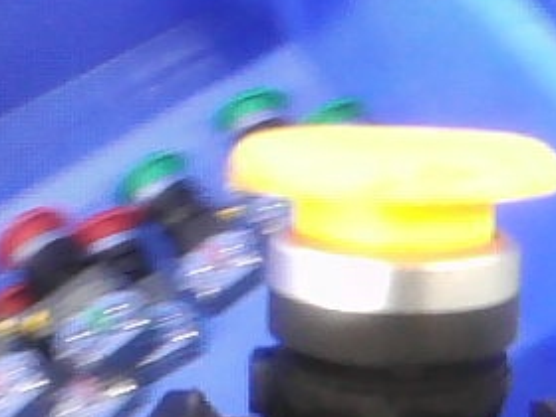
Need to know the nearer one: the spot at <416, 412> or the spot at <48, 72>. -> The spot at <416, 412>
What's the depth to the spot at <495, 273>? Round it. -> 11 cm
Give the depth of the spot at <533, 217> relative to the camera. Round it. -> 39 cm
